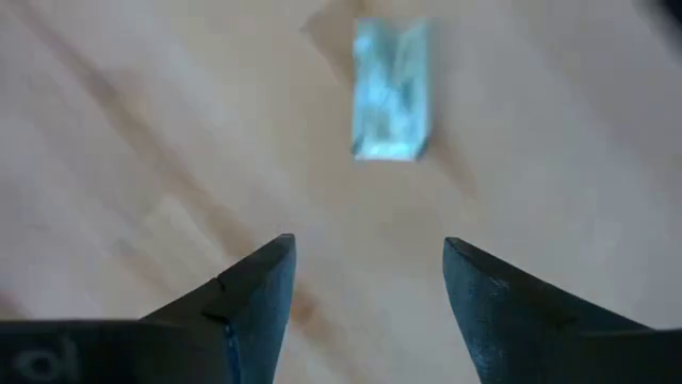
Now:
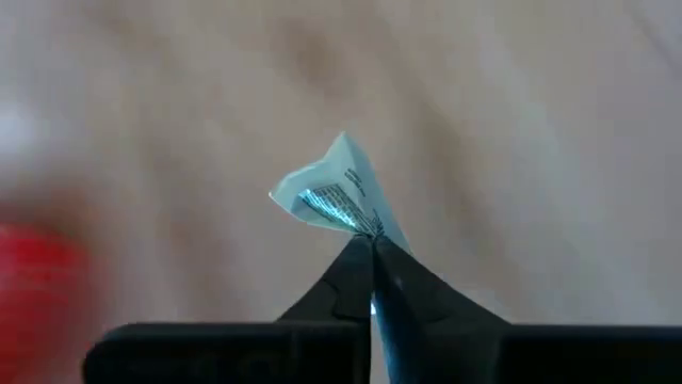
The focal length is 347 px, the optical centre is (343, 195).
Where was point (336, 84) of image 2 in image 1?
[31, 42]
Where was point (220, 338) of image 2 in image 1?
on the gripper
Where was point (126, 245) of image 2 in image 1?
out of view
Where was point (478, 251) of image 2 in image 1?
[184, 144]
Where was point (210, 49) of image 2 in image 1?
out of view
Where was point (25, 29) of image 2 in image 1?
out of view
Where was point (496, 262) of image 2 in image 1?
[198, 149]
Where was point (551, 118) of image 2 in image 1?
[208, 28]
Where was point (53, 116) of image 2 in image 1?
out of view
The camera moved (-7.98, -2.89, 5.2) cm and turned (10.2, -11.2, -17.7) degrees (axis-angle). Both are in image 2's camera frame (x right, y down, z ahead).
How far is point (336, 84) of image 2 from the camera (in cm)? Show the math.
In image 1: (31, 42)
Lens distortion: small
Without the rotation = (31, 42) rotated by (-10.2, 11.2, 17.7) degrees = (191, 63)
Disparity in x = 191 - 336 = -145 px
Pixels from centre = 191 - 343 = -152 px
Depth = (focal length * move right - pixels from centre * move ahead) / disparity = (347 * (-7.98) - (-152) * 5.2) / (-145) = (-2769.06 - (-790.4)) / (-145) = -1978.66 / (-145) = 13.6 cm
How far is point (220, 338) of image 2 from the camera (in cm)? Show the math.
In image 1: it moves with the camera, so can't triangulate
Estimated depth: about 3.5 cm
